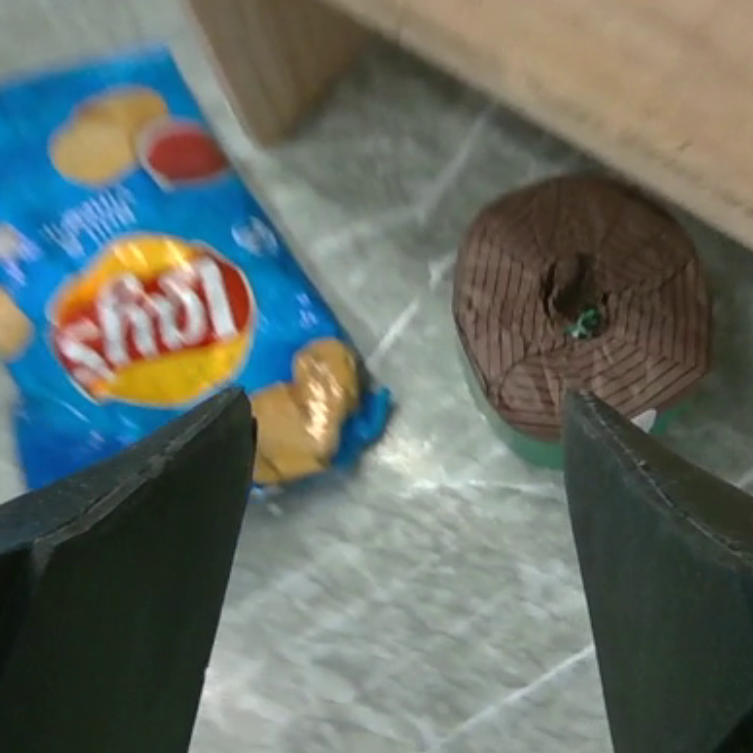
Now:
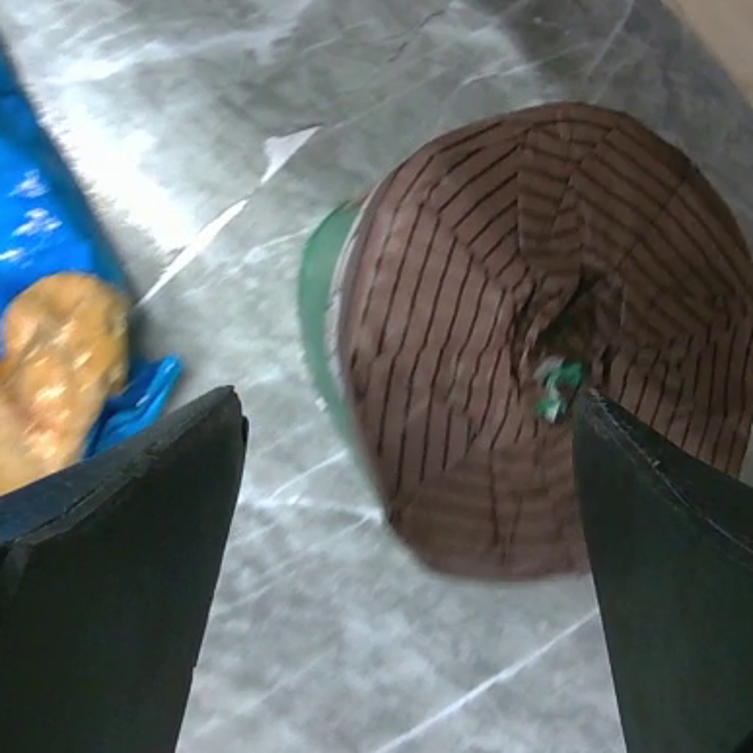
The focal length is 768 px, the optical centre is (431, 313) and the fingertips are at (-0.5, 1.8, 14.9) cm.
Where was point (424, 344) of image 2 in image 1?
[492, 303]
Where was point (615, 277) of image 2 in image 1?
[598, 255]
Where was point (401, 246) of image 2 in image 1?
[474, 259]
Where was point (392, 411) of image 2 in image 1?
[479, 339]
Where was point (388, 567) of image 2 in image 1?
[546, 526]
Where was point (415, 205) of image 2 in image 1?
[478, 237]
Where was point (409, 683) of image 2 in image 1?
[573, 613]
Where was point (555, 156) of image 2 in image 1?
[551, 200]
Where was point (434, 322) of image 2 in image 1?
[497, 291]
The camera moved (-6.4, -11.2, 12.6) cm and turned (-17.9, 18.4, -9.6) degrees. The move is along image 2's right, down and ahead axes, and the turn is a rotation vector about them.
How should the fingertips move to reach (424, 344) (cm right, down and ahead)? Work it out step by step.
In image 1: (492, 303)
Lens distortion: small
Without the rotation = (492, 303) rotated by (17.9, -18.4, 9.6) degrees = (260, 39)
Parallax in y = 39 − 344 = -305 px
Pixels from centre = 39 − 313 = -274 px
Depth = (focal length × move down − pixels from centre × move ahead) ÷ parallax = (768 × (-11.2) − (-274) × 12.6) ÷ (-305) = (-8601.6 − (-3452.4)) ÷ (-305) = -5149.2 ÷ (-305) = 16.9 cm
Right of the camera = (x − centre x) × depth ÷ focal length = (424 − 431) × 16.9 ÷ 768 = -0.2 cm
Down from the camera = (y − centre y) × depth ÷ focal length = (344 − 313) × 16.9 ÷ 768 = 0.7 cm
Offset = (right, down, depth) − fingertips = (-0.2, 0.7, 16.9) − (-0.5, 1.8, 14.9) = (0.3, -1.1, 2.0) cm
Is that point where the fingertips would close? no
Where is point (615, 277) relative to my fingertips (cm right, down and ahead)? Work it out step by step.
In image 1: (598, 255)
Lens distortion: small
Without the rotation = (598, 255) rotated by (17.9, -18.4, 9.6) degrees = (379, 12)
Parallax in y = 12 − 277 = -265 px
Pixels from centre = 12 − 313 = -301 px
Depth = (focal length × move down − pixels from centre × move ahead) ÷ parallax = (768 × (-11.2) − (-301) × 12.6) ÷ (-265) = (-8601.6 − (-3792.6)) ÷ (-265) = -4809 ÷ (-265) = 18.1 cm
Right of the camera = (x − centre x) × depth ÷ focal length = (615 − 431) × 18.1 ÷ 768 = 4.3 cm
Down from the camera = (y − centre y) × depth ÷ focal length = (277 − 313) × 18.1 ÷ 768 = -0.8 cm
Offset = (right, down, depth) − fingertips = (4.3, -0.8, 18.1) − (-0.5, 1.8, 14.9) = (4.8, -2.6, 3.2) cm
Is that point where the fingertips would close? no
